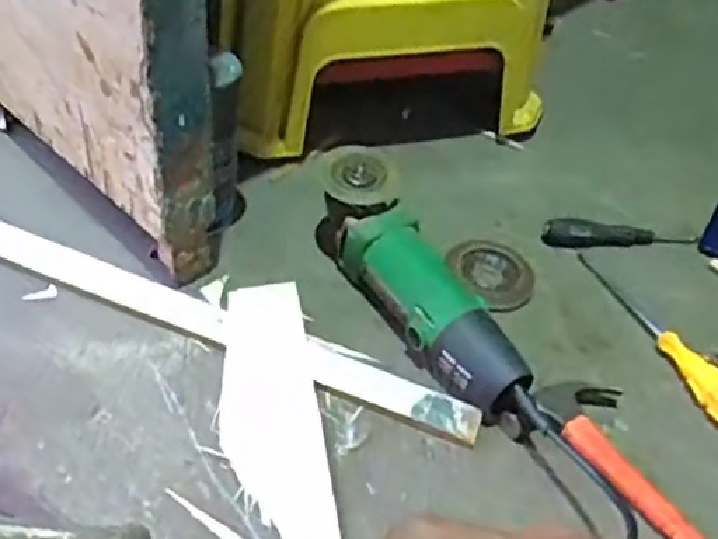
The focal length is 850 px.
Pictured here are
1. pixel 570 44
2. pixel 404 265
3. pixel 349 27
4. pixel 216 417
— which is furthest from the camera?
pixel 570 44

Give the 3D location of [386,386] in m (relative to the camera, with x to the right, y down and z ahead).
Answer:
(0.022, 0.094, 0.688)

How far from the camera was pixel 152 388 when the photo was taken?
669mm

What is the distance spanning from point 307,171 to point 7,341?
1.095ft

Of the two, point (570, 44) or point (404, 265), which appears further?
point (570, 44)

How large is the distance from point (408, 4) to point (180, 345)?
375 mm

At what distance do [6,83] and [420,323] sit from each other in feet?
1.451

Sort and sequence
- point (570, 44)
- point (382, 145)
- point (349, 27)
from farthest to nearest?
point (570, 44) > point (382, 145) > point (349, 27)

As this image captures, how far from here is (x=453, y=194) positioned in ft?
2.902

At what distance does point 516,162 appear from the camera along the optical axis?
94.2 cm

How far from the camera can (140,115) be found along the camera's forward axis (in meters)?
0.612

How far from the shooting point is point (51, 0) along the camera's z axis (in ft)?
2.056

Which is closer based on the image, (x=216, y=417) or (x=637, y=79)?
(x=216, y=417)

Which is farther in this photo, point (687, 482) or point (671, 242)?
point (671, 242)

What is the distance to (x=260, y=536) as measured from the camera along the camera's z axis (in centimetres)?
59.4

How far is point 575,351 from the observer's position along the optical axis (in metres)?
0.760

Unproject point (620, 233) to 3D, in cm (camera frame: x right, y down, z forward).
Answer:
(25.3, -3.5, 84.1)

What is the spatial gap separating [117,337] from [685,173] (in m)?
0.635

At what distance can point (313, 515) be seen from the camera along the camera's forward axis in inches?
23.90

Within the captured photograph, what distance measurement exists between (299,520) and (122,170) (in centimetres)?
30.6

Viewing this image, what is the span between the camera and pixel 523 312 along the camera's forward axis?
77.5cm

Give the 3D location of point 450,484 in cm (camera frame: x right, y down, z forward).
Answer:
(6.8, 16.0, 64.4)

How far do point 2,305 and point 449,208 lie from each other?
17.18 inches
